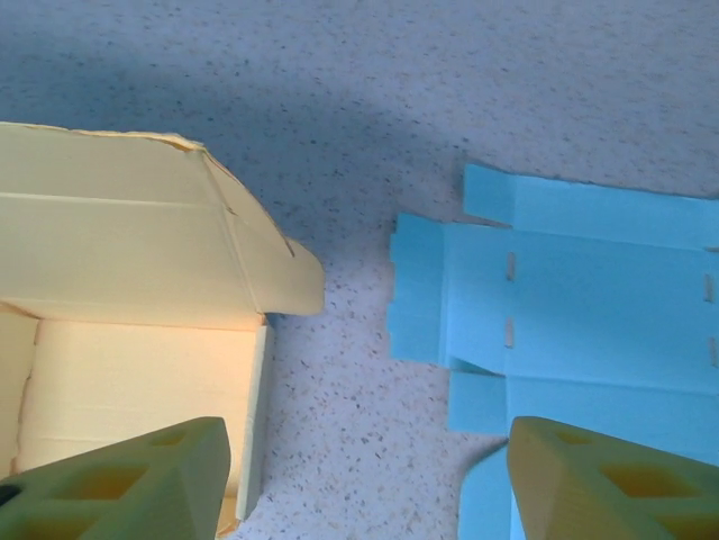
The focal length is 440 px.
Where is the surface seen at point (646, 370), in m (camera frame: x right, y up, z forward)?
(0.192, -0.065, 0.293)

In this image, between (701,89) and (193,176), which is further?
(701,89)

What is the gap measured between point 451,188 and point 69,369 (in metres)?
0.274

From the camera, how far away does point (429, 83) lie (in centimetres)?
32.8

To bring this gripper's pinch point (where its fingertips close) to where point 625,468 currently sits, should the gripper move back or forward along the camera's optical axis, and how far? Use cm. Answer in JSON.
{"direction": "back", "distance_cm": 2.3}

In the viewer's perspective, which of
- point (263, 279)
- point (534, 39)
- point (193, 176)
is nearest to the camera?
point (193, 176)

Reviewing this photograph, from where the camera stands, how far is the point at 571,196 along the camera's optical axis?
313 mm

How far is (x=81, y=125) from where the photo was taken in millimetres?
301

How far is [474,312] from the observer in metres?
0.293

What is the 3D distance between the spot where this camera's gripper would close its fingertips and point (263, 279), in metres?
0.119

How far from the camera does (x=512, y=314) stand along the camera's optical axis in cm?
29.5

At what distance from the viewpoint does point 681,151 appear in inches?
13.09

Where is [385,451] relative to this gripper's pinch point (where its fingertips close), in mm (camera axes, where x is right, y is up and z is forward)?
(14, -75, 179)

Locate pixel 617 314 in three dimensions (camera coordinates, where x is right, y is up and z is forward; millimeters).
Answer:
(176, -27, 300)

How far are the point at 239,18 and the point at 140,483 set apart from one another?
0.350m

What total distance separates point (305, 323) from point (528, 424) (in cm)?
21.2

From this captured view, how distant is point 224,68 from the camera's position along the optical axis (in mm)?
318

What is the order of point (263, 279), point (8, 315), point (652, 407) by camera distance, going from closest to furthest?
1. point (263, 279)
2. point (8, 315)
3. point (652, 407)

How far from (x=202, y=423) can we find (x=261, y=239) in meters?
0.088

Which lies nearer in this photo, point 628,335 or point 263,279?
point 263,279

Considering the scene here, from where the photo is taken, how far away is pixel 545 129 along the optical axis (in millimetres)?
327

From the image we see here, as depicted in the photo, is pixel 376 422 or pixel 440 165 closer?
pixel 376 422

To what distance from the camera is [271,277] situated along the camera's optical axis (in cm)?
19.6

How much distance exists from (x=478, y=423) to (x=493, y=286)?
90 mm

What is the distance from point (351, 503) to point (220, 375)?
0.365 ft

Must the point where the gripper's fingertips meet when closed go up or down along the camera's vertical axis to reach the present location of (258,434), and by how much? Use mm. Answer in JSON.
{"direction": "down", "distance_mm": 55}

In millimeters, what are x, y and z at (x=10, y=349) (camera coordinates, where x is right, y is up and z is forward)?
(-200, -43, 248)
